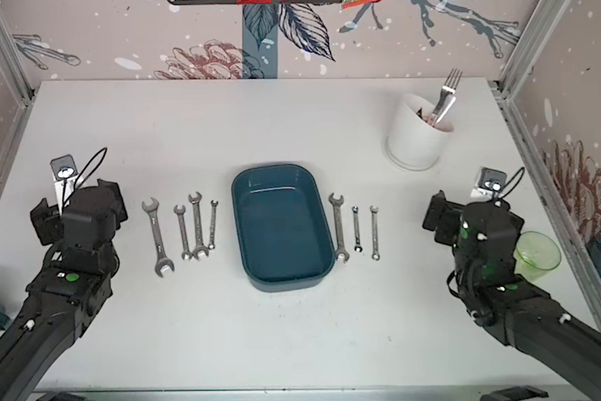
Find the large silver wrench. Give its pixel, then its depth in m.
(164, 264), 0.940 m
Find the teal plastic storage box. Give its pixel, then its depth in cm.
(281, 215), 100.3 cm
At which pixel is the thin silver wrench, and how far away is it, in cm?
(213, 244), 97.2 cm
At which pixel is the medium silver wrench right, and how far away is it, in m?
(335, 201), 1.033 m
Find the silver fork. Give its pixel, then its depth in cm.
(449, 90), 105.4 cm
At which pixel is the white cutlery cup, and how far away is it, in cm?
(411, 146), 104.2 cm
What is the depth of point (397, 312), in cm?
88.3
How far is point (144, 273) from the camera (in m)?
0.93
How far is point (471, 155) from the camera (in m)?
1.11
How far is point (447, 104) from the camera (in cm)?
103.7
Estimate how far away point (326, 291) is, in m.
0.91
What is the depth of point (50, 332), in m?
0.55
